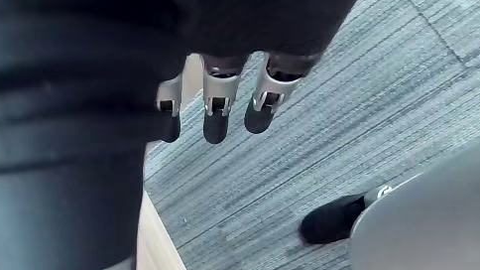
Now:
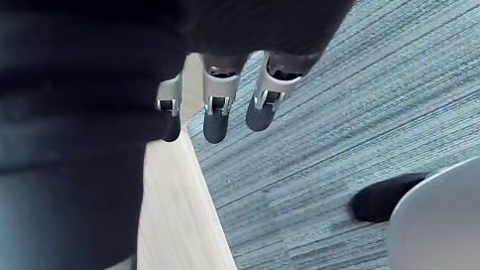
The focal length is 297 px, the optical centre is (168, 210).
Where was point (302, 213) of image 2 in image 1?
[259, 243]
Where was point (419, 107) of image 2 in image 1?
[342, 137]
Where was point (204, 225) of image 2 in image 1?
[167, 267]
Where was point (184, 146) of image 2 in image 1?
hidden
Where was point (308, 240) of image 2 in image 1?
[268, 269]
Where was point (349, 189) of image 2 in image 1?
[296, 215]
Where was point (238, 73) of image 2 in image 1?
on the gripper
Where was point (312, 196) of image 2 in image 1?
[264, 226]
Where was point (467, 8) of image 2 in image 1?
[368, 47]
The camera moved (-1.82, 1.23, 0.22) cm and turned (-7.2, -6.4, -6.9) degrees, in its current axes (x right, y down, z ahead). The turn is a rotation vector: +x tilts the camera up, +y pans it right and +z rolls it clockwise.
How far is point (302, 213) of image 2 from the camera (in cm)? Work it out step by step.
Same point in image 1: (259, 243)
Lens distortion: small
Without the rotation = (259, 243) rotated by (7.2, 6.4, 6.9) degrees = (293, 219)
Disparity in x = 293 - 302 = -9 px, too small to triangulate
Depth ~ 55.4 cm
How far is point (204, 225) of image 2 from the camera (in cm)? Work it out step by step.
Same point in image 1: (167, 267)
Lens distortion: small
Without the rotation = (167, 267) rotated by (7.2, 6.4, 6.9) degrees = (195, 231)
Disparity in x = 195 - 204 = -9 px, too small to triangulate
Depth ~ 60.4 cm
